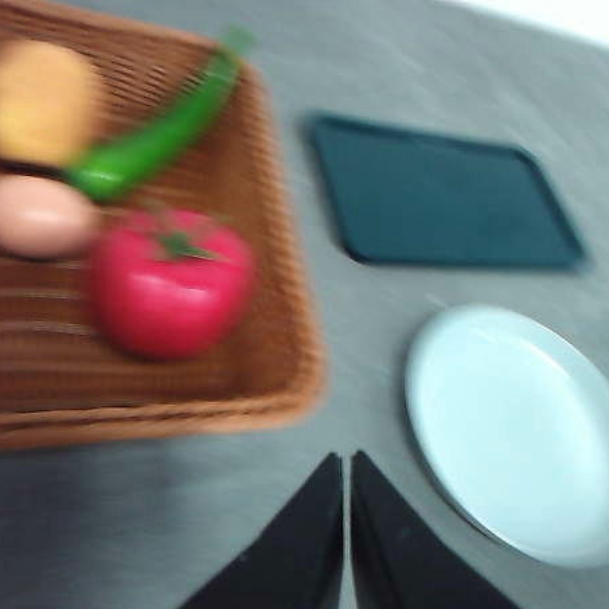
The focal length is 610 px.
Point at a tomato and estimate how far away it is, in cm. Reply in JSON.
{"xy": [171, 276], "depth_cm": 29.2}
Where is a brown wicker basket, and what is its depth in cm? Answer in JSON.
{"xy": [12, 370], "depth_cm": 30.8}
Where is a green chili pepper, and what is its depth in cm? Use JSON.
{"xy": [124, 161], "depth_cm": 36.9}
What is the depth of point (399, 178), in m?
0.54
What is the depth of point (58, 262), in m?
0.35
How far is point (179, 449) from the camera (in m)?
0.33
